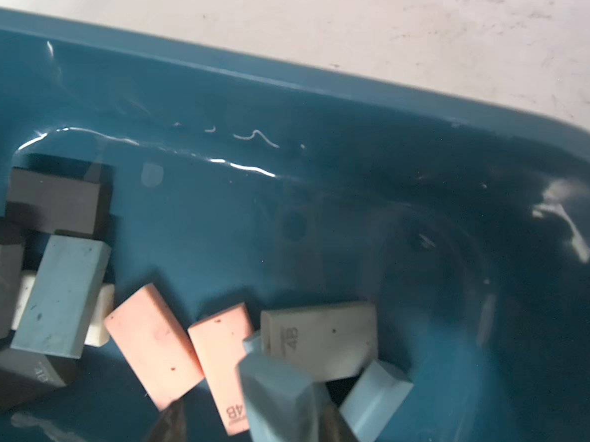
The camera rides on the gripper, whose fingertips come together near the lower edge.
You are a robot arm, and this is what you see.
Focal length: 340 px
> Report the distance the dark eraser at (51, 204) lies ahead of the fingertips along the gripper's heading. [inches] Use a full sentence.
Measured along the approach axis, the fingertips are short of the dark eraser at (51, 204) by 3 inches.
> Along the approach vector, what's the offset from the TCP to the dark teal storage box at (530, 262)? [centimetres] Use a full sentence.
Measured along the approach axis, the fingertips are short of the dark teal storage box at (530, 262) by 3 centimetres.
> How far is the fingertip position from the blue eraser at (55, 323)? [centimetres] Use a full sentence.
The gap between the jaw tips and the blue eraser at (55, 323) is about 8 centimetres.
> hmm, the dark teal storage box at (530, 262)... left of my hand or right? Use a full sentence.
With the gripper as reference, the dark teal storage box at (530, 262) sits to the right.
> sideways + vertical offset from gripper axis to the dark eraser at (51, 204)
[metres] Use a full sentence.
In the tool frame, pointing the fingers straight at the dark eraser at (51, 204) calls for a shift of 0.09 metres left and 0.03 metres up.
